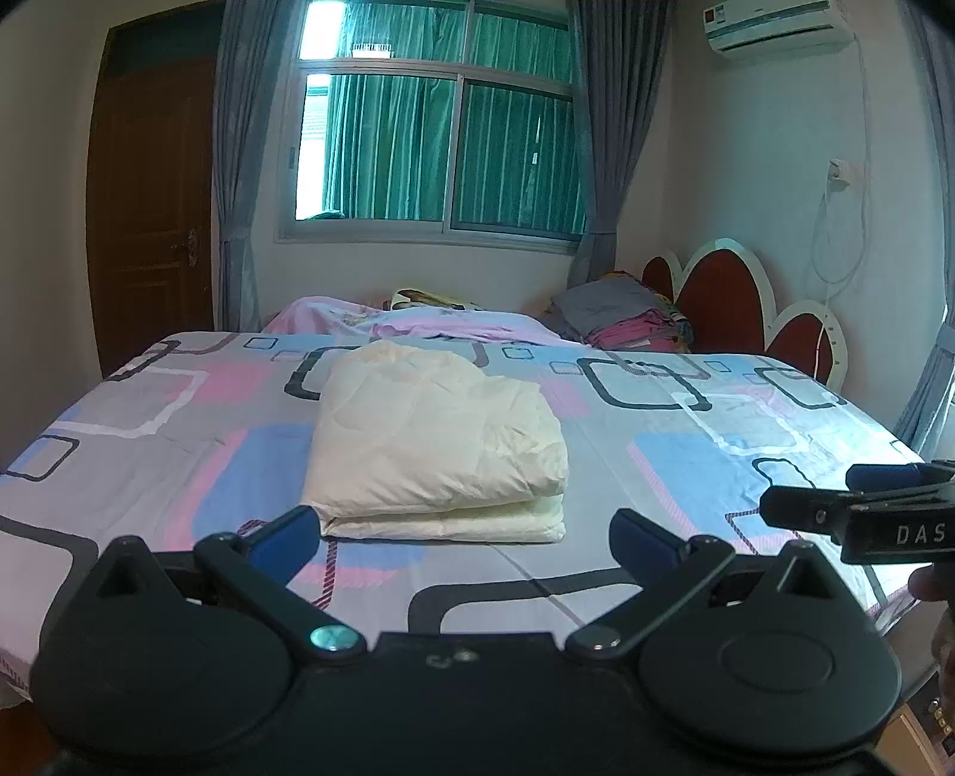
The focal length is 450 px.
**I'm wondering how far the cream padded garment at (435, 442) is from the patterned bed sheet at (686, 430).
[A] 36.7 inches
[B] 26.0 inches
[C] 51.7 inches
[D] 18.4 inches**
D

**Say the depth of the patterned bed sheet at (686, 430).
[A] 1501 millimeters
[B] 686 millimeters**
B

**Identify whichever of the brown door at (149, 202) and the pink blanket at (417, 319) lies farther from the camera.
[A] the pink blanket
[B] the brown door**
B

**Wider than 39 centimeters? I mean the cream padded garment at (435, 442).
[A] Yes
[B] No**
B

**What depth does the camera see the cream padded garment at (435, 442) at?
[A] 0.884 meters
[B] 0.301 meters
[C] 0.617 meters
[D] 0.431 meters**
D

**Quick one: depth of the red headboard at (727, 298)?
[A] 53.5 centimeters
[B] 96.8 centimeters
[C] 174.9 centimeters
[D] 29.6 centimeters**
C

